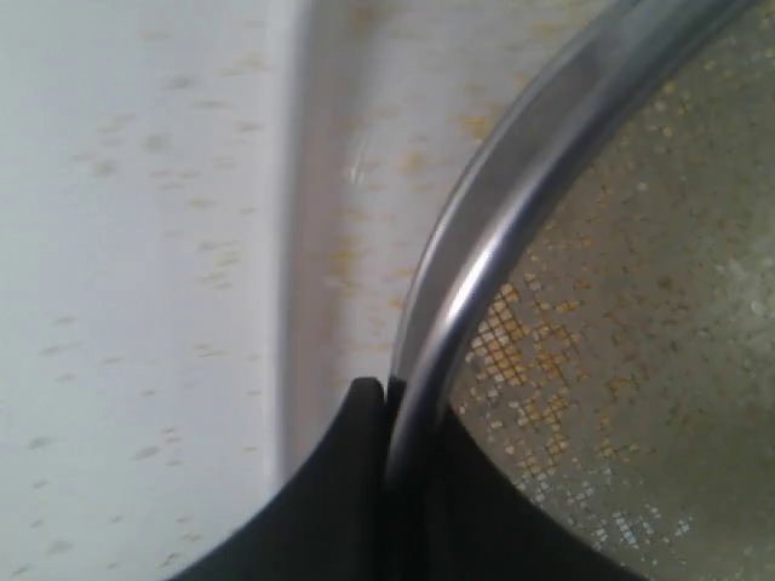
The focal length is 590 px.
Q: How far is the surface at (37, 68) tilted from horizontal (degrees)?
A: Approximately 0 degrees
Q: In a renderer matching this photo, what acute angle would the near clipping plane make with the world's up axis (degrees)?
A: Approximately 65 degrees
